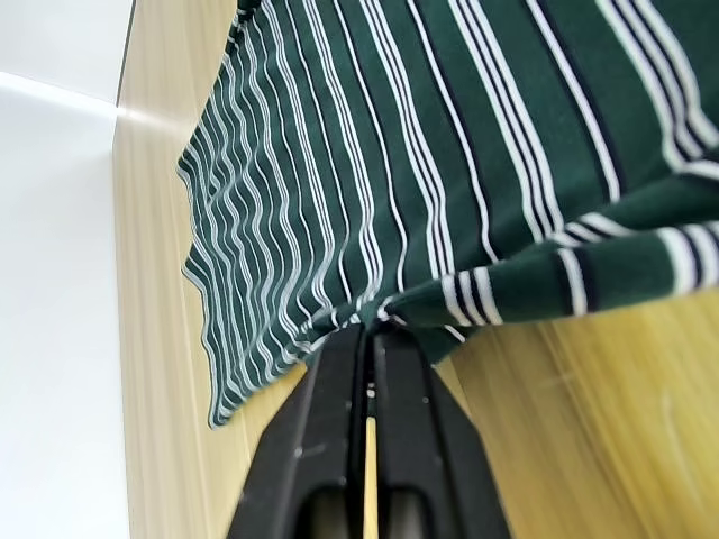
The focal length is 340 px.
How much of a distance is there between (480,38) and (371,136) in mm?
54

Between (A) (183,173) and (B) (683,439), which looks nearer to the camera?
(B) (683,439)

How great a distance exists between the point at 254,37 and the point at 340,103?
0.153m

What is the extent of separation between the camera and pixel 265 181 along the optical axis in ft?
0.793

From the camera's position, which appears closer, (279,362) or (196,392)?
(279,362)

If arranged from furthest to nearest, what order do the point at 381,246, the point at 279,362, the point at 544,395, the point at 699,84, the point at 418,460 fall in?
1. the point at 279,362
2. the point at 381,246
3. the point at 544,395
4. the point at 699,84
5. the point at 418,460

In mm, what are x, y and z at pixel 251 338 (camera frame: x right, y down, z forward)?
(-82, 35, 250)

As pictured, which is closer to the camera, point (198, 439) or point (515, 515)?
point (515, 515)

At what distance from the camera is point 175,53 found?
435 millimetres

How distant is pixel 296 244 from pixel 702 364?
0.189 m

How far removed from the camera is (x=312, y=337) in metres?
0.180

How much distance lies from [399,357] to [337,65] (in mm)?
165

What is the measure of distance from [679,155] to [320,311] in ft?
0.478

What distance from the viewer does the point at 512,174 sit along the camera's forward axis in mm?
104

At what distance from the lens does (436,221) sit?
12.3 cm

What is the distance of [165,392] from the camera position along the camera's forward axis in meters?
0.427

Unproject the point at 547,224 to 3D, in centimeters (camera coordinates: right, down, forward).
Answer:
(5.2, -1.9, 9.5)

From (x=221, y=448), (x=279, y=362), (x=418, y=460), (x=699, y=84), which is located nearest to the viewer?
(x=418, y=460)

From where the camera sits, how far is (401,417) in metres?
0.060

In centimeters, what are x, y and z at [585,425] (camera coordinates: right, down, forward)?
(6.5, 3.9, 9.9)

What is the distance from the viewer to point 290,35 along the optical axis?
0.720ft

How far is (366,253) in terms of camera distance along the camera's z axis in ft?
0.495
